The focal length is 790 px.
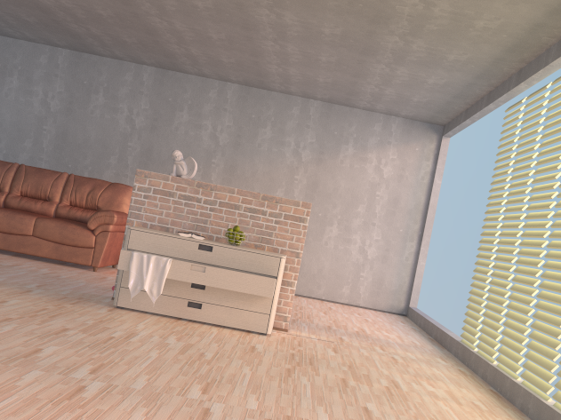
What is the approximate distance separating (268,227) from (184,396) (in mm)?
2931

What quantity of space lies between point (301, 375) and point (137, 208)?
243 cm

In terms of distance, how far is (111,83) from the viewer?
10.1m

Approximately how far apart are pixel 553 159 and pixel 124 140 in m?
6.25

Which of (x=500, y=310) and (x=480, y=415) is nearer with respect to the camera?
(x=480, y=415)

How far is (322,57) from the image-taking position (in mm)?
7549

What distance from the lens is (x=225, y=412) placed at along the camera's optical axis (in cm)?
335

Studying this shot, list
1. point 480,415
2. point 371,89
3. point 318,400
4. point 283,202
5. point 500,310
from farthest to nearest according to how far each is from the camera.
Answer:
point 371,89
point 283,202
point 500,310
point 480,415
point 318,400

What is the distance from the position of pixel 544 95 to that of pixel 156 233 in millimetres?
3008

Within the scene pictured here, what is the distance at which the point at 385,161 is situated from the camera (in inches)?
393

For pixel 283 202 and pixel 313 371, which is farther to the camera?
pixel 283 202

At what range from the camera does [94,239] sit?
8295 millimetres

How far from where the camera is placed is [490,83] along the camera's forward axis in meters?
7.12

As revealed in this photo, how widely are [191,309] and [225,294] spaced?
27cm

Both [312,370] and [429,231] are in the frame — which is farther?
[429,231]

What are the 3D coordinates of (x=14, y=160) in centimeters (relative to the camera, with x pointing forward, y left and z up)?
(1011, 327, 60)

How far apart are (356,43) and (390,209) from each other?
11.7 feet

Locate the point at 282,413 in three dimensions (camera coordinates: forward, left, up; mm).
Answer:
(3508, -7, -915)

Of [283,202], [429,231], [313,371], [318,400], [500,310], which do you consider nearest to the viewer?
[318,400]

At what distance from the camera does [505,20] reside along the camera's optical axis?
5284 mm

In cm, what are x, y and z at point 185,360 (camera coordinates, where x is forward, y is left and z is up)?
(434, 52, -83)

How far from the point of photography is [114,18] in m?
7.79

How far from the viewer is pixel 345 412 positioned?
148 inches
